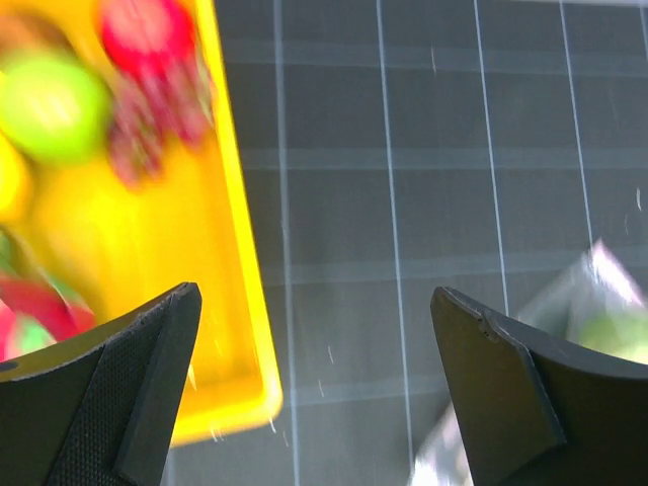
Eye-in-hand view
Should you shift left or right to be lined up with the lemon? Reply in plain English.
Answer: Horizontally, the lemon is offset from the gripper to the left.
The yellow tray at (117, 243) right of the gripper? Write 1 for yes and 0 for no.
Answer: 0
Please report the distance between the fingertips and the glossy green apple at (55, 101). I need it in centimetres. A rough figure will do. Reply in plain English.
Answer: Distance from the claw tips to the glossy green apple at (55, 101) is estimated at 26 cm.
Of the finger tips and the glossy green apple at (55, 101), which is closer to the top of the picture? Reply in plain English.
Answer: The glossy green apple at (55, 101) is nearer the top of the picture than the finger tips.
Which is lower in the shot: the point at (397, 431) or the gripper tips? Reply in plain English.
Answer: The point at (397, 431) is lower in the shot.
